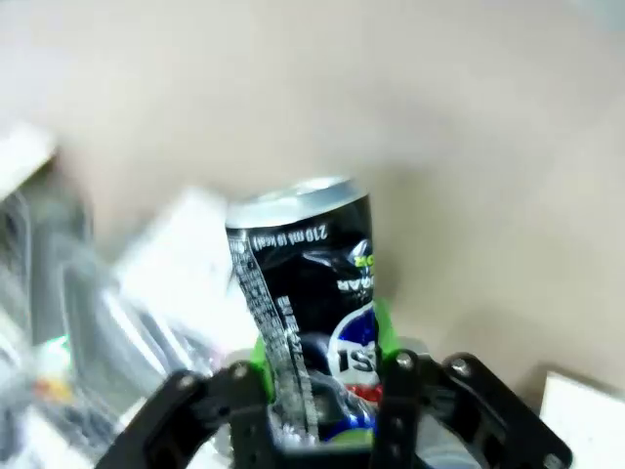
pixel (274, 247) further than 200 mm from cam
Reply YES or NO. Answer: NO
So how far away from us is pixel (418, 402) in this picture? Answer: It's 84 mm away.
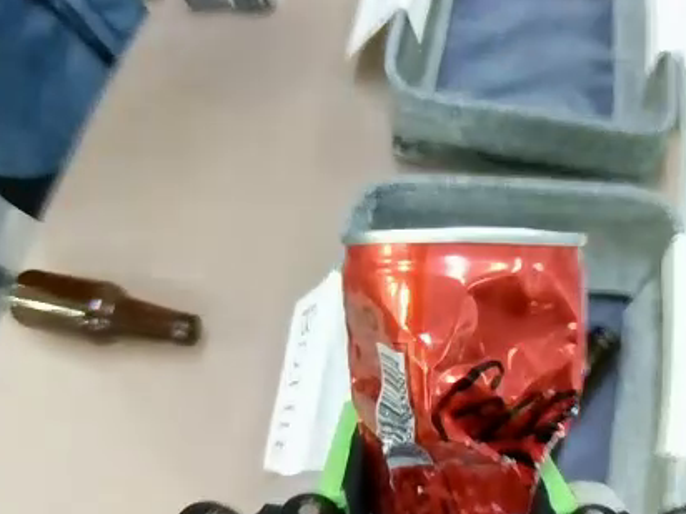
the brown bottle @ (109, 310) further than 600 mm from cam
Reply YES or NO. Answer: NO
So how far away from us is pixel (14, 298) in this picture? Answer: It's 491 mm away.
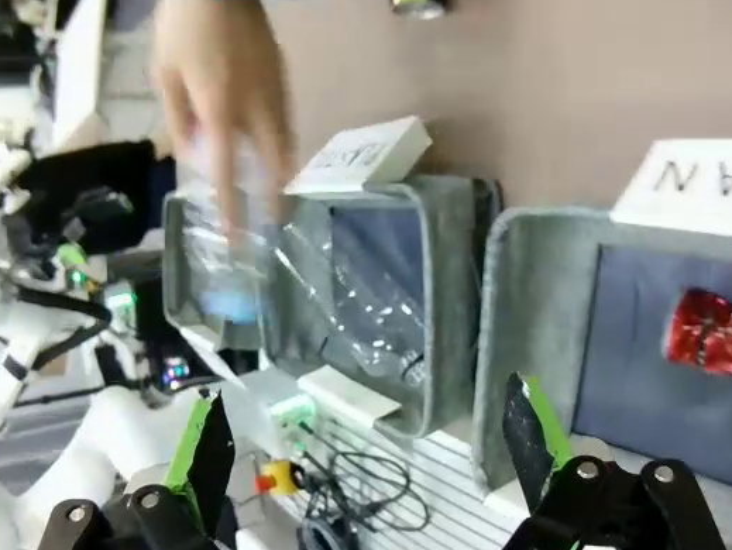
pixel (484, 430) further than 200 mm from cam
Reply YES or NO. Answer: YES
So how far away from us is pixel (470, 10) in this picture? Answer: It's 431 mm away.
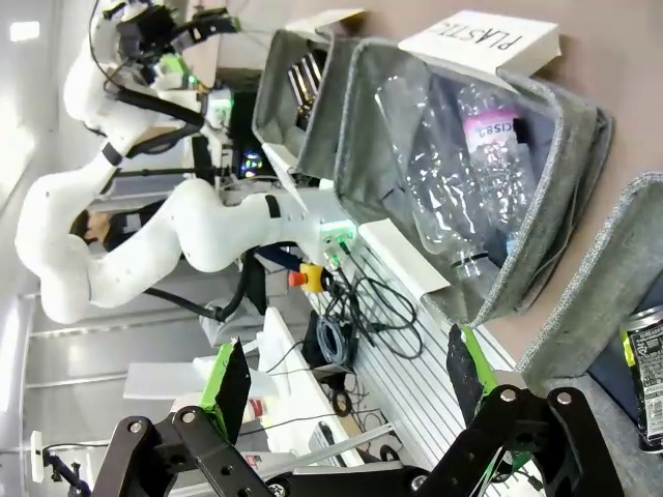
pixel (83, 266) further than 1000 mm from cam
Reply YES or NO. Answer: NO
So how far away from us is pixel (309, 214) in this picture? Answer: It's 818 mm away.
